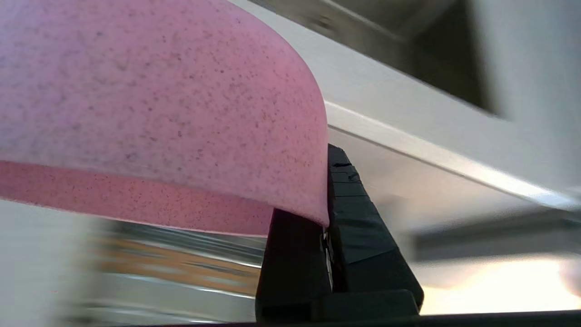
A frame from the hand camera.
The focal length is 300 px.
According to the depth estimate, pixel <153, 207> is 17 cm from the camera.
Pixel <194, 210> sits 17 cm from the camera.
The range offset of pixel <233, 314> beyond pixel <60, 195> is 37 cm.
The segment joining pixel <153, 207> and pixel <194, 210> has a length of 2 cm.
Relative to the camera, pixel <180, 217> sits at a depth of 17 cm.
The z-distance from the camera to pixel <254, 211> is 17 cm.
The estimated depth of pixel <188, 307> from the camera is 50 cm.
